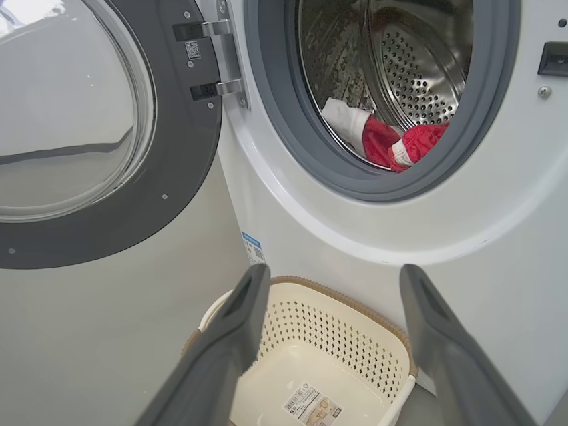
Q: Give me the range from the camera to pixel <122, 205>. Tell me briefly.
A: Seen from the camera, pixel <122, 205> lies at a depth of 0.470 m.
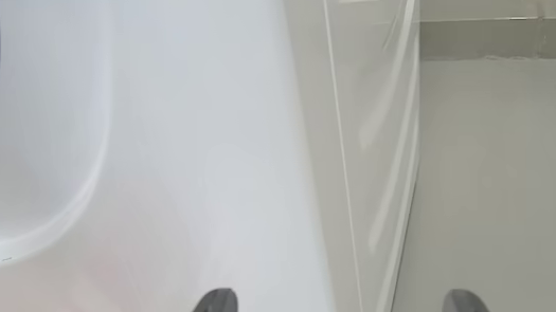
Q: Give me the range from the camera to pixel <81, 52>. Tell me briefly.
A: Seen from the camera, pixel <81, 52> lies at a depth of 0.234 m.
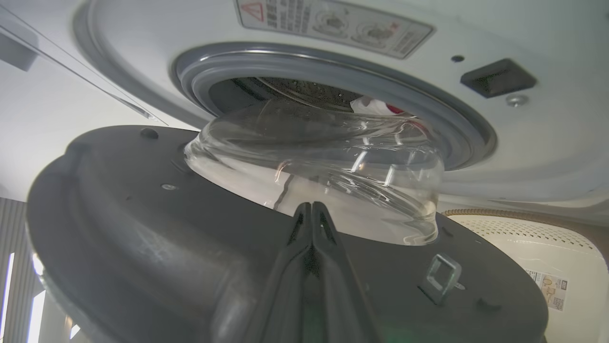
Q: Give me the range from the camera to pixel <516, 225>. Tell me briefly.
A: Seen from the camera, pixel <516, 225> lies at a depth of 0.403 m.
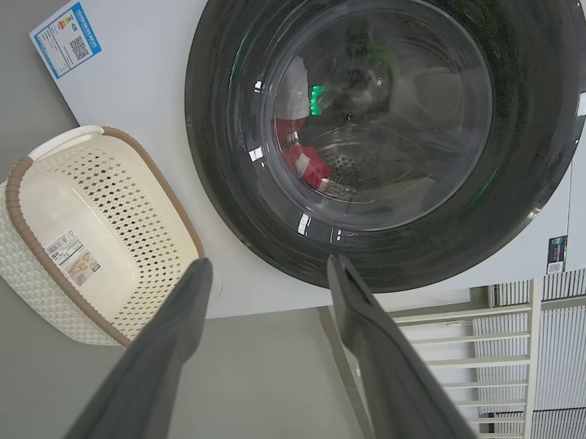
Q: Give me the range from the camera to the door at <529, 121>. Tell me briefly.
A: Seen from the camera, the door at <529, 121> lies at a depth of 0.326 m.
